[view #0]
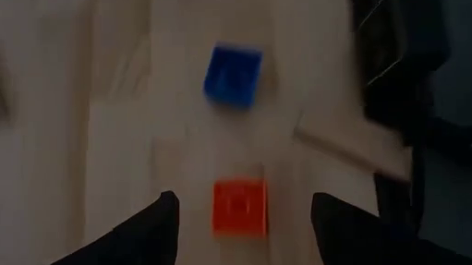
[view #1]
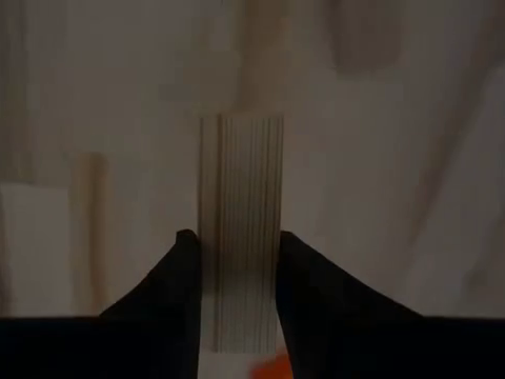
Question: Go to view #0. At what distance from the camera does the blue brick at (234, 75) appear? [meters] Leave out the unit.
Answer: 0.194

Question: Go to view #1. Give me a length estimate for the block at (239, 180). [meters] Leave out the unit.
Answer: 0.069

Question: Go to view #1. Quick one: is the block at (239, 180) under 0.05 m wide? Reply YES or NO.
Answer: YES

